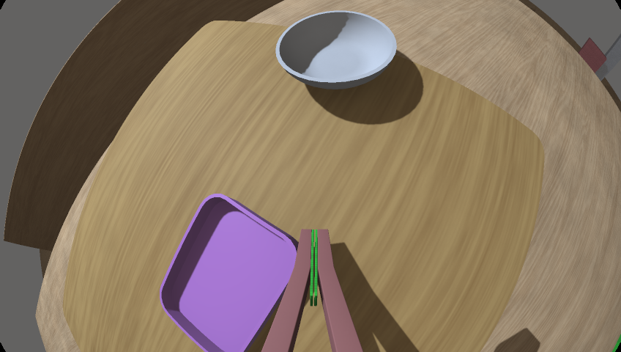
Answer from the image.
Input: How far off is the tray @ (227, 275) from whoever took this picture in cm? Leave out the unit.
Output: 12.9
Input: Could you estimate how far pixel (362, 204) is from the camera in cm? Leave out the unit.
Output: 13.2
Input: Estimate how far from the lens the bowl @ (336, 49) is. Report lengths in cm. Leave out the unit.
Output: 17.0
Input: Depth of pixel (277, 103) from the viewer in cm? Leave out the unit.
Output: 16.6
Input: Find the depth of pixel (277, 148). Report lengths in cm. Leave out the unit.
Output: 15.4
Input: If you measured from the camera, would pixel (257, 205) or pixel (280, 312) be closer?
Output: pixel (280, 312)
